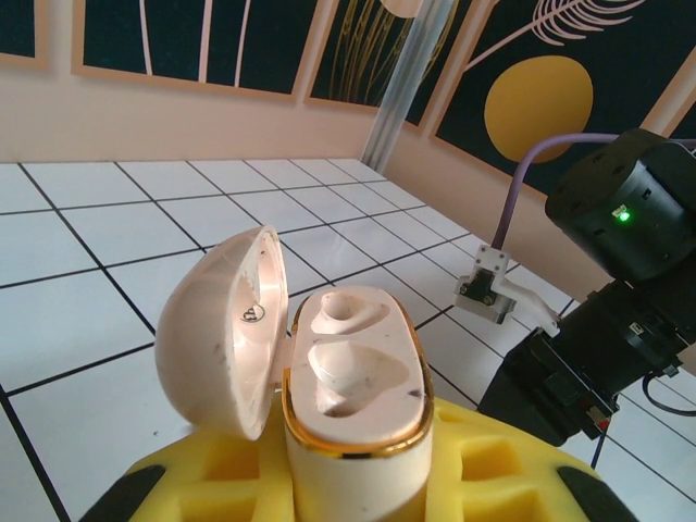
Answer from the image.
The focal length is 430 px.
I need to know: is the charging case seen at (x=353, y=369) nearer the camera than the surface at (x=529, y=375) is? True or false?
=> True
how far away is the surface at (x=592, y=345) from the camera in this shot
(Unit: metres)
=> 0.267 m
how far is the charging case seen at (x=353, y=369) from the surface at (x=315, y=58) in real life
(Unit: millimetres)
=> 700 mm
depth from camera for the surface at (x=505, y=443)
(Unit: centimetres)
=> 6.9 cm
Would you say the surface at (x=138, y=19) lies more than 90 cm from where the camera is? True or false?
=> False
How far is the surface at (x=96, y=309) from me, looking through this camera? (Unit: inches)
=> 13.1 in
